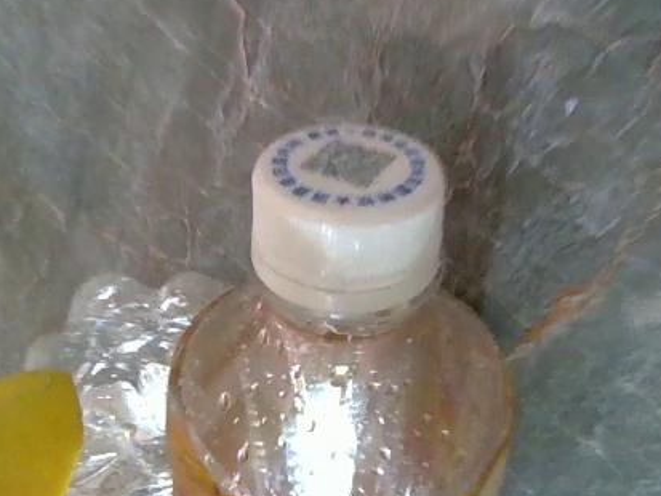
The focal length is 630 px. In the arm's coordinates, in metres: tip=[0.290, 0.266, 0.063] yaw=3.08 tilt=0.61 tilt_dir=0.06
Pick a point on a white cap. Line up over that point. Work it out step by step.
White cap: at (348, 196)
Spot straight below the gripper: (413, 366)
Error right in the image: about -0.011 m
Error up in the image: about 0.028 m
Image right, in the arm's axes = (cos(yaw), sin(yaw)) = (cos(3.08), sin(3.08)) = (-0.998, 0.062)
Image up, in the arm's axes = (-sin(yaw), cos(yaw)) = (-0.062, -0.998)
Move = error right * image right + error up * image up = -0.011 * (-0.998, 0.062) + 0.028 * (-0.062, -0.998) = (0.009, -0.029) m
Target = tip + move = (0.290, 0.266) + (0.009, -0.029) = (0.299, 0.237) m
Length of the move = sqrt(0.009^2 + (-0.029)^2) = 0.030 m
Lined up already (within 0.02 m)? 0.030 >= 0.02, so no
